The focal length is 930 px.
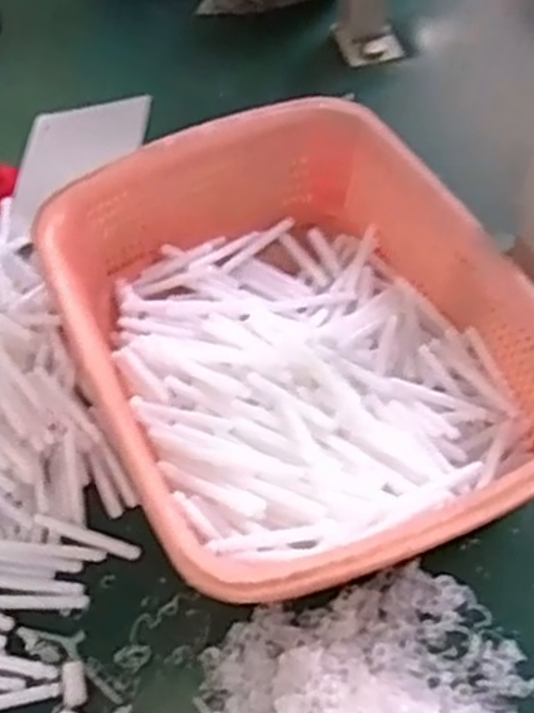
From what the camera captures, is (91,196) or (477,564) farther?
(91,196)

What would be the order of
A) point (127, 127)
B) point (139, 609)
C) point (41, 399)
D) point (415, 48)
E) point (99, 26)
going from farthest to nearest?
point (99, 26)
point (415, 48)
point (127, 127)
point (41, 399)
point (139, 609)

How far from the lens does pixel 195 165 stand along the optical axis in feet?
1.88

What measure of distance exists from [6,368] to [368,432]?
0.691 ft

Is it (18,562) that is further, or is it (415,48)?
(415,48)

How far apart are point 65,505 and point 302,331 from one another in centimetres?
16.1

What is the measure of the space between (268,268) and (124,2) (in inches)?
16.69

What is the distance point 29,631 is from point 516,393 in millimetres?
273

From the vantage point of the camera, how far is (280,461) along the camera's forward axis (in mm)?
450

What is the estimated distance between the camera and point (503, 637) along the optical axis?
428 mm

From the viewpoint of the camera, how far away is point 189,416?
0.47 meters

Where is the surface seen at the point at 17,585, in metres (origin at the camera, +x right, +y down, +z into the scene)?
(-0.128, 0.117, 0.465)

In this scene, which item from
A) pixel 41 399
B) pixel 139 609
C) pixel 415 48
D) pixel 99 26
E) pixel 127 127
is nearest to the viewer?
pixel 139 609

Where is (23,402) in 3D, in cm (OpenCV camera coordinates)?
(-13.7, 2.6, 51.5)

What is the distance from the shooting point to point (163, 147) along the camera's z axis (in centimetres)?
55.6

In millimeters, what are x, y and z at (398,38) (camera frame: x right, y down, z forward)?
(102, -248, 739)

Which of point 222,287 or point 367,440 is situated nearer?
point 367,440

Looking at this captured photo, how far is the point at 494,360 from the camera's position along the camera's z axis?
50.1 cm

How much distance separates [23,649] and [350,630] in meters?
0.16

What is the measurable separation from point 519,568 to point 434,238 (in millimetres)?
187

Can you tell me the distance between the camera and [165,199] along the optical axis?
58.4 centimetres

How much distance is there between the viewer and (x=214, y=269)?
0.57m

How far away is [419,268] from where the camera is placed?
55.0 centimetres
